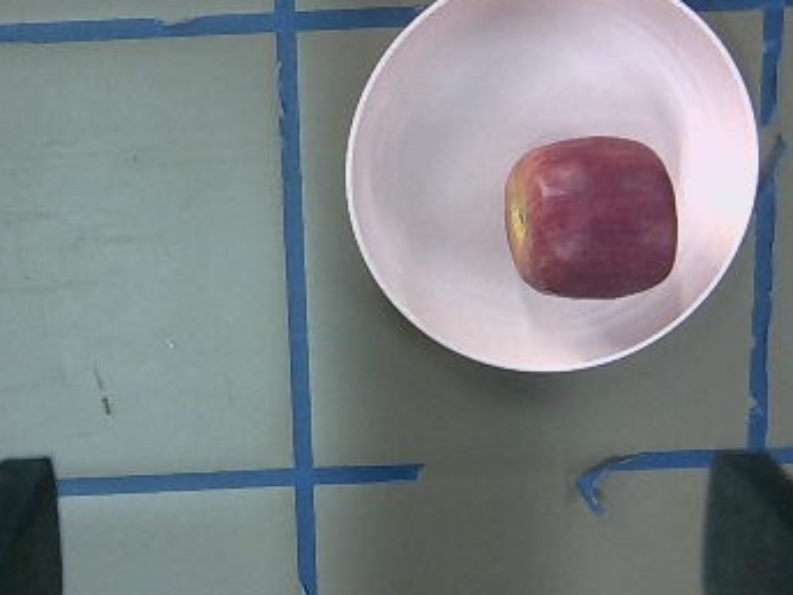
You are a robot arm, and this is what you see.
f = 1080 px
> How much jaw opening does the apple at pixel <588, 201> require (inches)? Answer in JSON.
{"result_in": 2.9}
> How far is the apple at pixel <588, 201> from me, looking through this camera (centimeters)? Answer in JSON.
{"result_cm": 46.4}
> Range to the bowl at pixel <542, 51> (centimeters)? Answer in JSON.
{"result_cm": 52.4}
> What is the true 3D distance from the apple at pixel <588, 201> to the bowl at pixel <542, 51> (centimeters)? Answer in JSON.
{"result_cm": 9.5}
